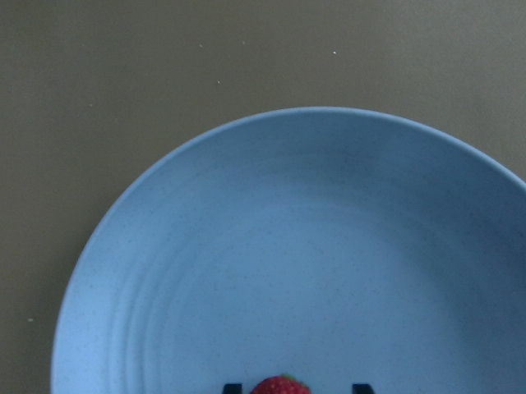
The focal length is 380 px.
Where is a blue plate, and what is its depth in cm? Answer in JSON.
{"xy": [334, 248], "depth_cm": 17.2}
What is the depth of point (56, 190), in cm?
21.5
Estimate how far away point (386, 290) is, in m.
0.165
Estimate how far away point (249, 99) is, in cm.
19.4
